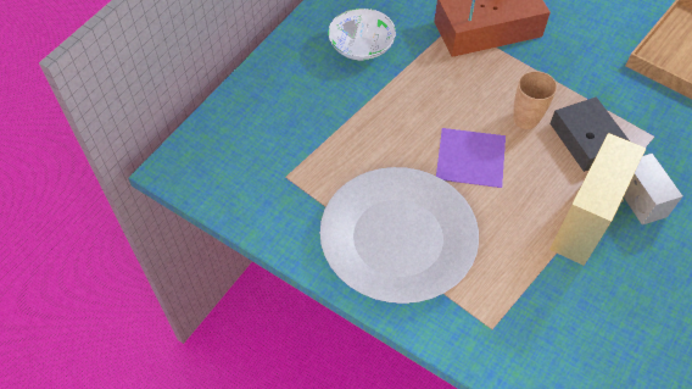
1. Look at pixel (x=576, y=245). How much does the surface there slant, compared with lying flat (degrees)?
90 deg
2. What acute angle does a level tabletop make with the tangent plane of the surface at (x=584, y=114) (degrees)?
0 deg
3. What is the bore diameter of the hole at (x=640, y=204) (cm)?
2.8 cm
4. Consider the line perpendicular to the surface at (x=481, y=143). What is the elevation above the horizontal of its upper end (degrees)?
90 deg
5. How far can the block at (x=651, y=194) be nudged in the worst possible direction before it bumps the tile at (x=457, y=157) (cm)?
17.2 cm
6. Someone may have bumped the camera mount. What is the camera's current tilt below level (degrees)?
56 deg
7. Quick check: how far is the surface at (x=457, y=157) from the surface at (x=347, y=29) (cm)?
33.4 cm
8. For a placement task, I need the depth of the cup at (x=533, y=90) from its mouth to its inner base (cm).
8.1 cm
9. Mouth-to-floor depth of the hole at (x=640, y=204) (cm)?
0.5 cm
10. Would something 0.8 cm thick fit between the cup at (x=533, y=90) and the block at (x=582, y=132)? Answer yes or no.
yes
